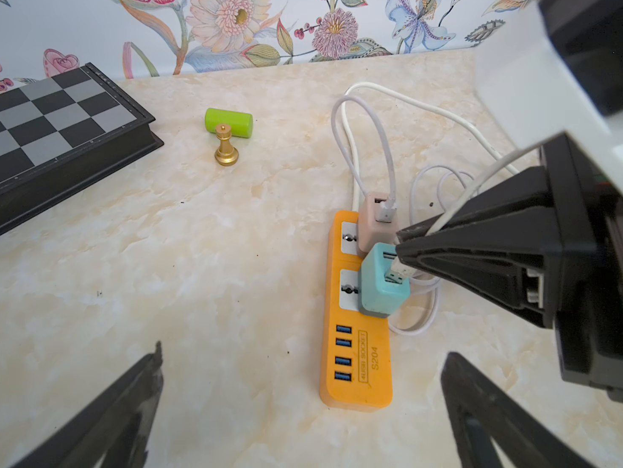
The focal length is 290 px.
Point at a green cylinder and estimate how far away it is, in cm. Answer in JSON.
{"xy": [240, 120], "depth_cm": 36.8}
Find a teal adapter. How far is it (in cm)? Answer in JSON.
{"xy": [385, 293], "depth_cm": 20.2}
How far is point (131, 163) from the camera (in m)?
0.34
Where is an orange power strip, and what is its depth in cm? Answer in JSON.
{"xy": [356, 360], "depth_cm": 21.1}
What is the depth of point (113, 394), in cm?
7.5
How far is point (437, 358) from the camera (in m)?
0.25
